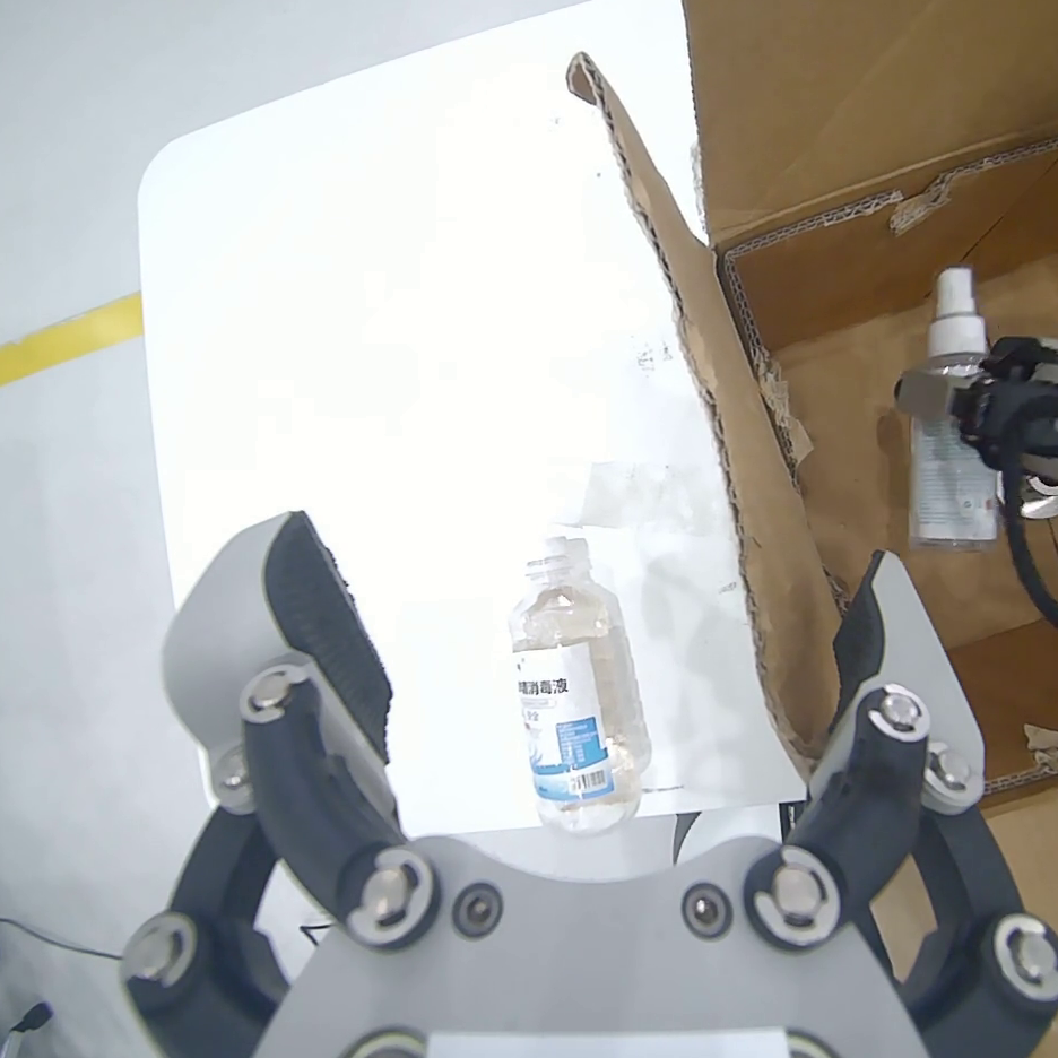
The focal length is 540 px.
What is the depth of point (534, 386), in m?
0.385
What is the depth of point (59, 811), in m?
1.128
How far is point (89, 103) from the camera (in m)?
1.154
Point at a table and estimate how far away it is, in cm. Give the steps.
Location: (350, 268)
Opposite edges: (388, 63), (512, 827)
Size in pixels = √((512 - 388)² + (827 - 63)²) = 774 px
Real size ≈ 58.8 cm
Distance from the camera = focal length · real size / size in pixels = 540 · 58.8 / 774 = 41.0 cm
